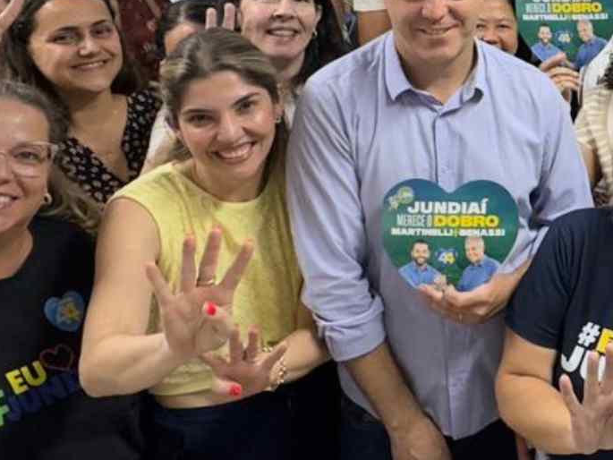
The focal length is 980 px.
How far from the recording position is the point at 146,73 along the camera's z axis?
8.66ft

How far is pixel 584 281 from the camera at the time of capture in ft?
5.28

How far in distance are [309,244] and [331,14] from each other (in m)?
0.91

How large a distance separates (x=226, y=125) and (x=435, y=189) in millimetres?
373

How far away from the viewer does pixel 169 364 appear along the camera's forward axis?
1.52 metres

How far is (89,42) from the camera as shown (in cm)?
223

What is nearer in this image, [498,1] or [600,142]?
[600,142]

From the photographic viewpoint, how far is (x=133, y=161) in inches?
88.0

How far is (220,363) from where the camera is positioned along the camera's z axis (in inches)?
60.7

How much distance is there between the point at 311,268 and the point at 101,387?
0.40 m

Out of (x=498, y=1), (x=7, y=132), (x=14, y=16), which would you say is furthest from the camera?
(x=498, y=1)

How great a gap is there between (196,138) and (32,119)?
0.26 m

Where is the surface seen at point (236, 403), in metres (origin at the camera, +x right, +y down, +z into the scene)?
(-0.12, 0.31, 1.82)

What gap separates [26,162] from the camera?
164cm

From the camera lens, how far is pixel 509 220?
1.61m

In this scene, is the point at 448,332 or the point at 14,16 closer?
the point at 448,332

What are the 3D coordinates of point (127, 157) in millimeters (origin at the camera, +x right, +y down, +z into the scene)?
(-394, -164, 2231)

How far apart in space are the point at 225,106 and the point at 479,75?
453 mm

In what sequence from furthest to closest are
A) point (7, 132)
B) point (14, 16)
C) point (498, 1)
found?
point (498, 1), point (14, 16), point (7, 132)

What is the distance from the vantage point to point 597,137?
7.28 feet

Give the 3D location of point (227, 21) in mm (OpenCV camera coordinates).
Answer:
(-180, -481, 2263)

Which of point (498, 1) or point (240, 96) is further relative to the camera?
point (498, 1)

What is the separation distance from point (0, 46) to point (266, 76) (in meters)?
0.79
